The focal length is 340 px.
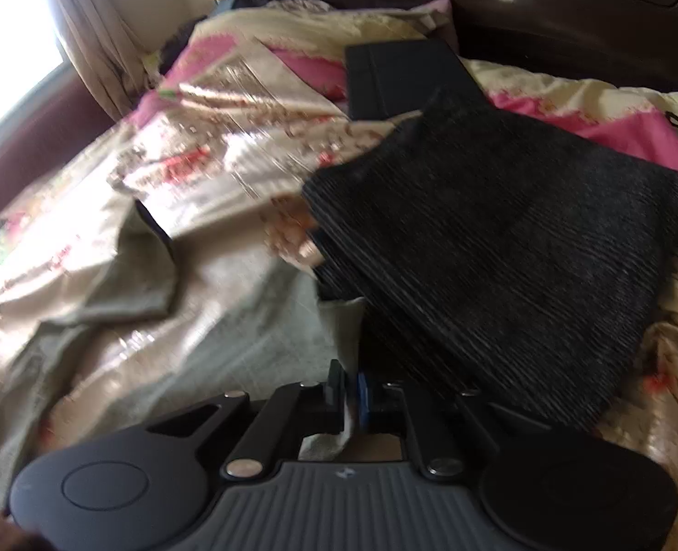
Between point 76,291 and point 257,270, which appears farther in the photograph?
point 76,291

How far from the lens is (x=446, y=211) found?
0.18 m

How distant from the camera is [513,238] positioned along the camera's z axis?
0.17 metres

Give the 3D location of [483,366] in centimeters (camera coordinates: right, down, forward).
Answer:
(5.8, 3.6, 12.6)

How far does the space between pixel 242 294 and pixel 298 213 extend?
84 millimetres

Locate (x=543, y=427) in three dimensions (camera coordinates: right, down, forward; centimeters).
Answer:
(4.6, 3.3, 6.1)

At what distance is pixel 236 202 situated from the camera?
341 millimetres

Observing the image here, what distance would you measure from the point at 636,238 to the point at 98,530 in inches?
9.64

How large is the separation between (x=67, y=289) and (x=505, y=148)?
0.50 metres

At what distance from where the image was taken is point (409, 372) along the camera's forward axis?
154mm

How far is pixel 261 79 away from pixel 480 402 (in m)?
0.53

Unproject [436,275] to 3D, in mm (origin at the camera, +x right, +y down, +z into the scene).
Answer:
(45, 0, 155)

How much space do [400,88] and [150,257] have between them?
33.3 centimetres

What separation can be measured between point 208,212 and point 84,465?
1.096 feet

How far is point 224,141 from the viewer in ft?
1.39

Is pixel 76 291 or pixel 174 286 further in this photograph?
pixel 76 291

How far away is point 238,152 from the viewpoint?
15.64 inches

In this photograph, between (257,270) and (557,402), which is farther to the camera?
(257,270)

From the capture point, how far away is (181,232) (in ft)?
0.99

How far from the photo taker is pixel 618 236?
0.488 feet

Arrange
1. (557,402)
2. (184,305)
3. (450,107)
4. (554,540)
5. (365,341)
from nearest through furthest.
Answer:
(554,540) < (557,402) < (365,341) < (450,107) < (184,305)

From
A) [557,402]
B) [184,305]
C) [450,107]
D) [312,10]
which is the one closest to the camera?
[557,402]

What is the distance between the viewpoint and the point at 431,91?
351 mm
